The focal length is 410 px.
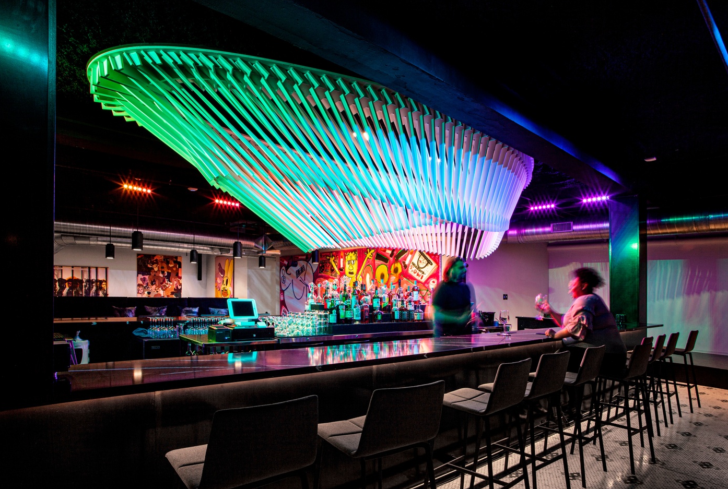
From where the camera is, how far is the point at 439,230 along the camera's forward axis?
437 centimetres

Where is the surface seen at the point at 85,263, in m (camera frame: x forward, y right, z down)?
(11.36, -7.76, 0.52)

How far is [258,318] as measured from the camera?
175 inches

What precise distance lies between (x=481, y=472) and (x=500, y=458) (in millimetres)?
319

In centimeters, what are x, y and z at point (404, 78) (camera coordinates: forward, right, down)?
(267, 27, -108)

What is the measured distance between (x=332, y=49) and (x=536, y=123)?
214 centimetres

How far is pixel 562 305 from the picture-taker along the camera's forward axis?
9992 millimetres

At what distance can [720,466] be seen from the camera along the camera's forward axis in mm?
3435

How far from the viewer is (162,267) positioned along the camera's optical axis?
12.9 metres

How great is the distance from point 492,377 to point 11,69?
150 inches

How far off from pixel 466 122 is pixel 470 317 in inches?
81.2

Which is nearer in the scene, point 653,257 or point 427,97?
point 427,97

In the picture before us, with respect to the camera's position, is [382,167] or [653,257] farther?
[653,257]

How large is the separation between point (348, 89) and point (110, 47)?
1.61 metres

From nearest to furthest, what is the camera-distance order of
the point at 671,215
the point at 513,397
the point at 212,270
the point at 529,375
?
1. the point at 513,397
2. the point at 529,375
3. the point at 671,215
4. the point at 212,270

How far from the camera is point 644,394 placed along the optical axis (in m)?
3.57

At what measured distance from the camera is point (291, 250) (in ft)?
39.0

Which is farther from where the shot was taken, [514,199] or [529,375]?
[514,199]

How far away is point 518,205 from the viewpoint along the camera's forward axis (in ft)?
28.7

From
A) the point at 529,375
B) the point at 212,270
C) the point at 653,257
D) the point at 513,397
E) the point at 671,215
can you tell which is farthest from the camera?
the point at 212,270

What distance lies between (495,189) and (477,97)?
1.35 metres

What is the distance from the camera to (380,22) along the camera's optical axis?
2.36m

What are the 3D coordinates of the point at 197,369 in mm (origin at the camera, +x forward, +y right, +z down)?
(1925, -785, 588)
